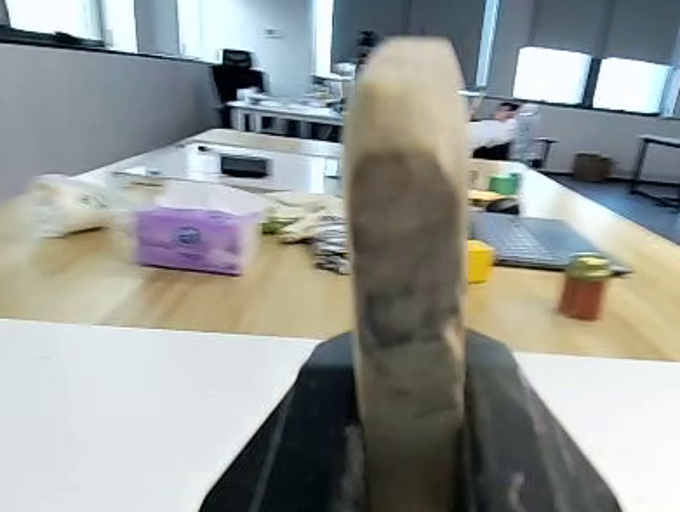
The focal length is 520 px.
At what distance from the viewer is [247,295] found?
0.587m

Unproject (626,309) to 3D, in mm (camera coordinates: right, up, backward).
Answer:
(357, -66, -616)

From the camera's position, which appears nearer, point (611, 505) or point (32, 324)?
point (611, 505)

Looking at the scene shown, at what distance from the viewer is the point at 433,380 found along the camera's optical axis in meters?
0.062

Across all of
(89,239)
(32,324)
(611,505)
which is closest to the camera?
(611,505)

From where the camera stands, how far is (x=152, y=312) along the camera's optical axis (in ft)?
1.754

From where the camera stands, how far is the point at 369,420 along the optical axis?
65 millimetres

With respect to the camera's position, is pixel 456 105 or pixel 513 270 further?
pixel 513 270

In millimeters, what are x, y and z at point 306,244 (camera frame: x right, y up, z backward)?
(-45, 15, -764)

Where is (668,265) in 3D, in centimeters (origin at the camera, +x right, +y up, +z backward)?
(53.4, -1.5, -80.3)

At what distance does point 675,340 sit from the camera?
21.33 inches

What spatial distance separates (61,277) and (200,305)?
0.160m

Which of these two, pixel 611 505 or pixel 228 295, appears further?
pixel 228 295

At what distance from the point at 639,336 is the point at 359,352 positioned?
1.937 feet

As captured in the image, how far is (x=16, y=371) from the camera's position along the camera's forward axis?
1.302 ft

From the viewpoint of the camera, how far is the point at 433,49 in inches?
2.46

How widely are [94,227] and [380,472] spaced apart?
77.4 centimetres

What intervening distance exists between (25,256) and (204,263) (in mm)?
197

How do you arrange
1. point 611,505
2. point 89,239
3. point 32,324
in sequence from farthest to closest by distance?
point 89,239, point 32,324, point 611,505

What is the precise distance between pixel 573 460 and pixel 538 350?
0.486 meters

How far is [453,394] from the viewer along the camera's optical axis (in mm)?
63

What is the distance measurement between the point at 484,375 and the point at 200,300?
20.73 inches

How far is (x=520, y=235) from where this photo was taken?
86.9cm
